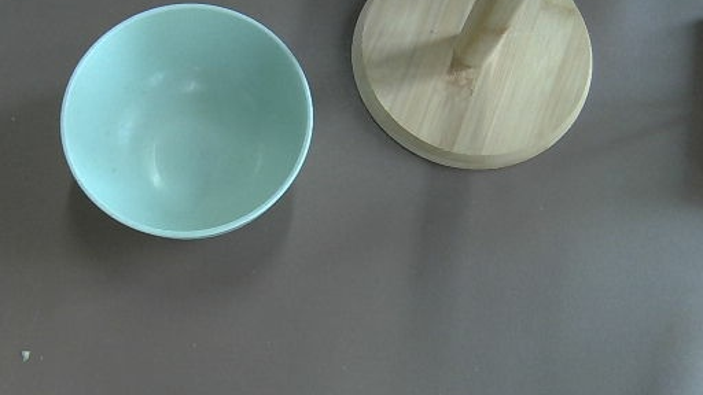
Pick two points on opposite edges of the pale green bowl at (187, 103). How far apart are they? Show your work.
Real size ~ 13.3 cm
Edge pixels: (61, 121), (312, 121)
Apparent size = 312 - 61 = 251 px
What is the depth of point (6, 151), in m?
0.395
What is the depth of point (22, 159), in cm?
39.4
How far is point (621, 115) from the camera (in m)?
0.399
